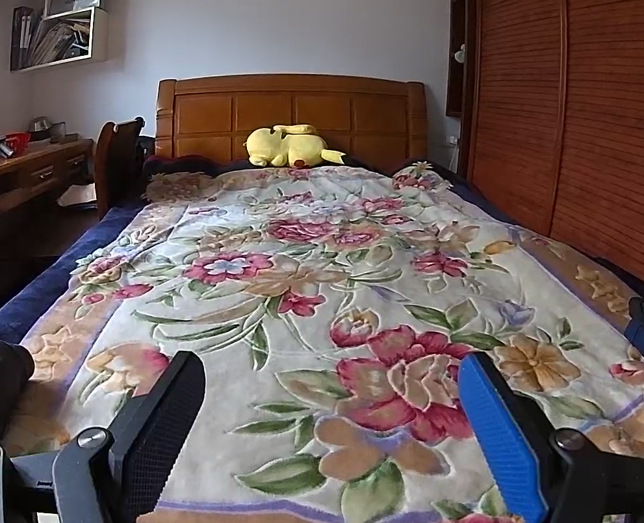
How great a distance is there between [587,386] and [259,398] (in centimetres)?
50.0

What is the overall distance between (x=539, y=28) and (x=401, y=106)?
37.69 inches

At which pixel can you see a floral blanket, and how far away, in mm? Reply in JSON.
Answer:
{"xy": [315, 314], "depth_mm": 723}

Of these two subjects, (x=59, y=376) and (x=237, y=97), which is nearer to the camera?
(x=59, y=376)

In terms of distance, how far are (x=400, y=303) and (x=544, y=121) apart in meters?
0.908

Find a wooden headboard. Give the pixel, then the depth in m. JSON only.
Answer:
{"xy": [296, 112], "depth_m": 1.922}

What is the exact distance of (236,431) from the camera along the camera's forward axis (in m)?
0.445

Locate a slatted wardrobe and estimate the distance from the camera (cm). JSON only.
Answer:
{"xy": [601, 80], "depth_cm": 85.2}

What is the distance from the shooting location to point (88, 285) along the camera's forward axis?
0.801 metres

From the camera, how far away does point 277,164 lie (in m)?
1.791

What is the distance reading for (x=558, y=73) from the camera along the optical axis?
3.411 ft

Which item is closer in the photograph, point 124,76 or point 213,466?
point 213,466

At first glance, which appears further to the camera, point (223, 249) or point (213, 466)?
point (223, 249)

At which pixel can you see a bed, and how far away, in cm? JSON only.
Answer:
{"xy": [94, 236], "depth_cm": 107.1}

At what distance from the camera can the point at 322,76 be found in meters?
1.900

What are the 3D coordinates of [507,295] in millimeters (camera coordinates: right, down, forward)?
(398, 74, 791)

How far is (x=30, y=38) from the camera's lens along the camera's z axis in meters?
1.413

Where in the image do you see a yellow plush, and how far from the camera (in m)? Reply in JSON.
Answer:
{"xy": [292, 146], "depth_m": 1.793}

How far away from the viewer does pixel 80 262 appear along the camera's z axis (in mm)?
902

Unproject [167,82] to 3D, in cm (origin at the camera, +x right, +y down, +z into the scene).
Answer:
(-79.9, -91.7, 180.5)

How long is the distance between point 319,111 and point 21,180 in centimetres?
145.1

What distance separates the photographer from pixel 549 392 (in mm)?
509
